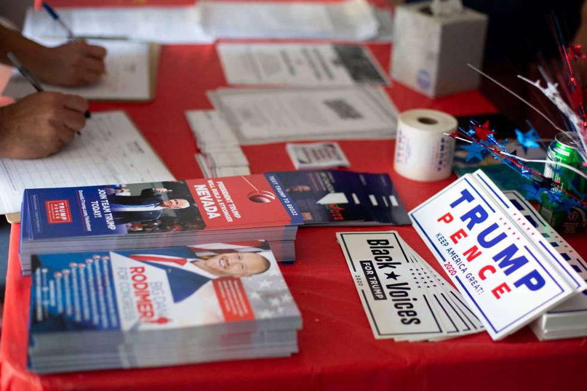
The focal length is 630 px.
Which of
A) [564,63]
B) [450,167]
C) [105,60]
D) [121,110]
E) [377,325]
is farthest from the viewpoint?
[105,60]

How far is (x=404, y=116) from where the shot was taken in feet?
3.48

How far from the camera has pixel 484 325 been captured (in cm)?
71

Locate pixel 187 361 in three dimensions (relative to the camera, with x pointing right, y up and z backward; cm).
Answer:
(-11, -17, -63)

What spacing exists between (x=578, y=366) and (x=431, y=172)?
0.42m

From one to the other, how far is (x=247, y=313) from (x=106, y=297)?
0.48ft

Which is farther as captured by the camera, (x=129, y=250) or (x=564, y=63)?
(x=564, y=63)

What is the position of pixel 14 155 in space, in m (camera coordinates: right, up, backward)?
(-0.45, 0.06, -1.01)

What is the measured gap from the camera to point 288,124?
1.25m

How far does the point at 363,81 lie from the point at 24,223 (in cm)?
92

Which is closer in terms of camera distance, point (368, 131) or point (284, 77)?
point (368, 131)

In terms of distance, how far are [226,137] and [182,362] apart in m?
0.61

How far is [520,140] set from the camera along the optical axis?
2.77 ft

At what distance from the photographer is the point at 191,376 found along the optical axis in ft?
2.04

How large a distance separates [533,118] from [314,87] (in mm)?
979

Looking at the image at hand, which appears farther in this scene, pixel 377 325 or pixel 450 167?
pixel 450 167

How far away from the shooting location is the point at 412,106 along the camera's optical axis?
4.43 ft

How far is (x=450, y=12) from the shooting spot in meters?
1.33

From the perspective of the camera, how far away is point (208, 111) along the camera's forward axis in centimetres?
128

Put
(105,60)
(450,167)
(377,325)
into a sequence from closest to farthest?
1. (377,325)
2. (450,167)
3. (105,60)

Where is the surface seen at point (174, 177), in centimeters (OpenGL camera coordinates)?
(-20, 3, -103)

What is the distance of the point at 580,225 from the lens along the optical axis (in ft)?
2.88

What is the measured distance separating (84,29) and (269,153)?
0.82m
